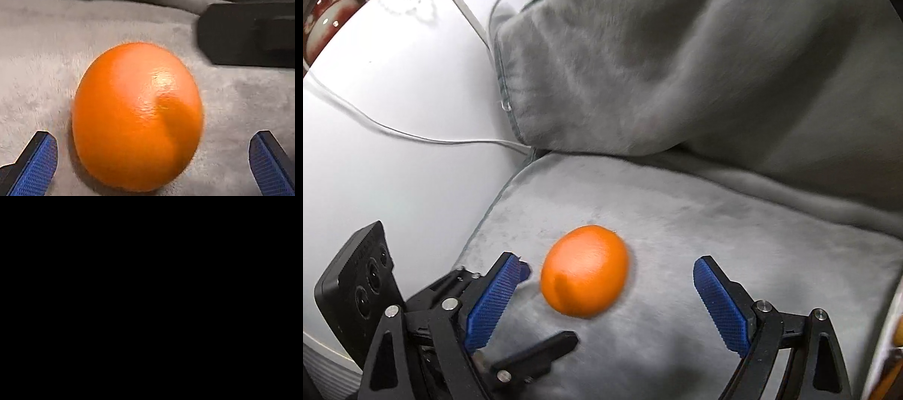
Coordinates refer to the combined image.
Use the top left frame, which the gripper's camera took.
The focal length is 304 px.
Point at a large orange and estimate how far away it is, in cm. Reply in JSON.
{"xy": [138, 115], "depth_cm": 11.9}
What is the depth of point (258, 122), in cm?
19.1
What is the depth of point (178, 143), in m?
0.124
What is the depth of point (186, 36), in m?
0.236
